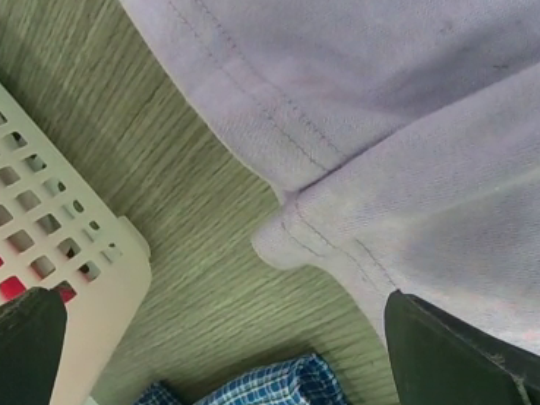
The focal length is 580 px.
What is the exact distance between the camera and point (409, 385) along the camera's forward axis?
13.0cm

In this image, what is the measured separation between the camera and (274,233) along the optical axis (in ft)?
0.62

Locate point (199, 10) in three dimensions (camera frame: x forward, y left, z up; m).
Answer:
(0.161, 0.020, 0.053)

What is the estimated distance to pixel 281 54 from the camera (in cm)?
15.6

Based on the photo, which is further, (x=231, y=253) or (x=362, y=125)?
(x=231, y=253)

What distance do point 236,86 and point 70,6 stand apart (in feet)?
0.22

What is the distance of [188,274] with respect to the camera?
225 millimetres

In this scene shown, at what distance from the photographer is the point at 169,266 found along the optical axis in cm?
22.9

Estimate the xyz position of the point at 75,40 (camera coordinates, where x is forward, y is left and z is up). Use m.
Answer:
(0.193, 0.066, 0.055)

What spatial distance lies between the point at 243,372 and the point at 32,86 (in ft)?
0.47

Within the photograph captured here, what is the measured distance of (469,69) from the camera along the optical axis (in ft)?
0.44

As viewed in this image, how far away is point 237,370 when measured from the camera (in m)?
0.24

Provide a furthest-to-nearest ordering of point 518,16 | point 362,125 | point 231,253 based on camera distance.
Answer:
point 231,253
point 362,125
point 518,16

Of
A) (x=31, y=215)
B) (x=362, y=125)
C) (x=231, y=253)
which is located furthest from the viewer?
(x=231, y=253)

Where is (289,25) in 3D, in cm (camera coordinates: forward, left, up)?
(15.2, -0.5, 4.6)

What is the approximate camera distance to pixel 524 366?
0.09 meters

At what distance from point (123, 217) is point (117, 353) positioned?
0.10 metres

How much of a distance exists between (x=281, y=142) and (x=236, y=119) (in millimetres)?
15

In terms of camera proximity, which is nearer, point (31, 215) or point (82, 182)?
point (31, 215)

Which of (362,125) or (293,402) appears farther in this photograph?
(293,402)

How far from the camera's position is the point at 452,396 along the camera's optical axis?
0.344 ft

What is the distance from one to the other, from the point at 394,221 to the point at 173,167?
0.260ft
